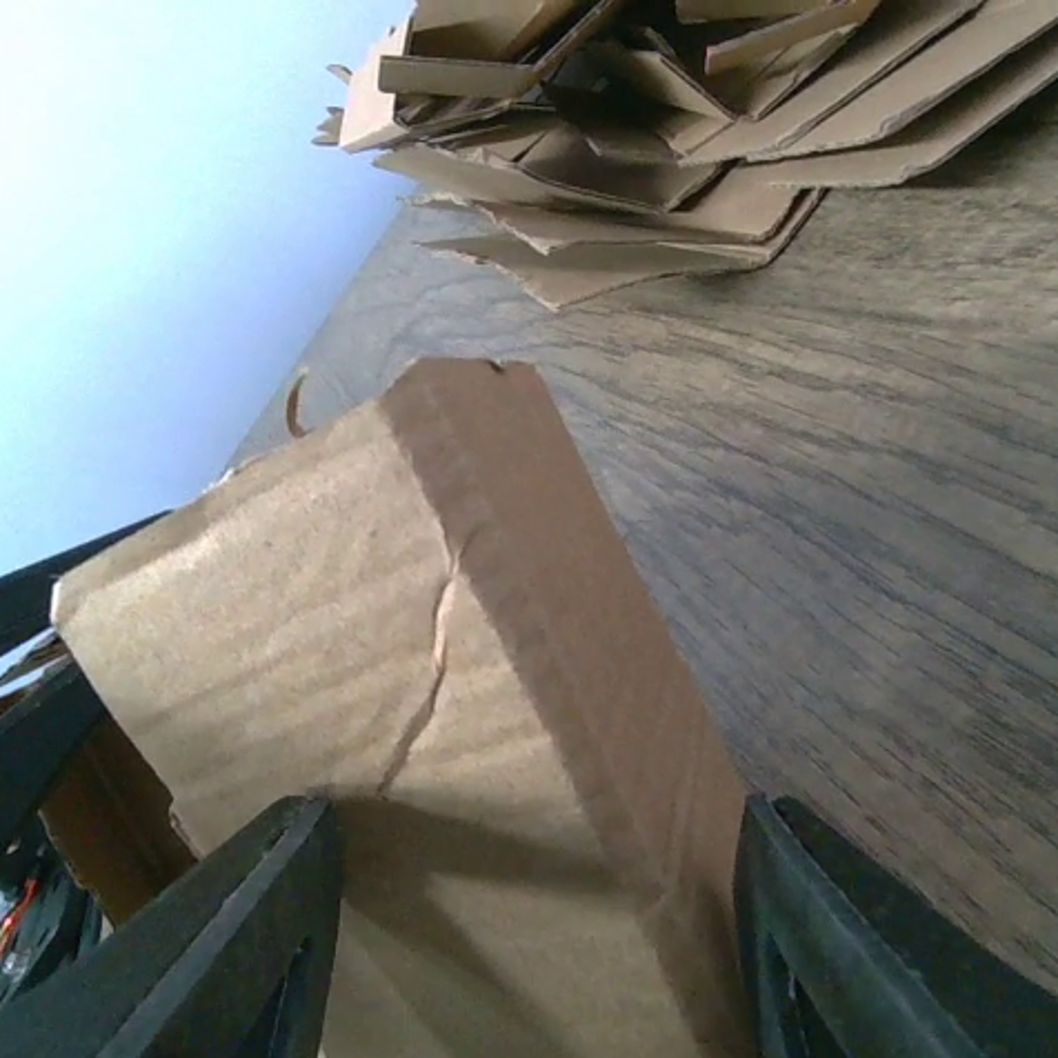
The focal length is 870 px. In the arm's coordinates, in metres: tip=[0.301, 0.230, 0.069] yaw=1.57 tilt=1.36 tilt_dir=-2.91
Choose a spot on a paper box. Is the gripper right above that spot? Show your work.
Paper box: at (401, 623)
Where the gripper would land: (536, 846)
Offset right in the image ≈ 0.011 m, after correcting for the viewing angle (in raw pixels, the point is left of the landing spot)
Offset up in the image ≈ 0.008 m
Image right, in the arm's axes = (cos(yaw), sin(yaw)) = (cos(1.57), sin(1.57)) = (0.001, 1.000)
Image up, in the arm's axes = (-sin(yaw), cos(yaw)) = (-1.000, 0.001)
Move = offset right × image right + offset up × image up = 0.011 × (0.001, 1.000) + 0.008 × (-1.000, 0.001) = (-0.008, 0.011) m
New position = tip + move = (0.301, 0.230) + (-0.008, 0.011) = (0.293, 0.241) m
Distance to move = √((-0.008)² + 0.011²) = 0.014 m
Lined up (within 0.02 m)? 0.014 < 0.02, so yes
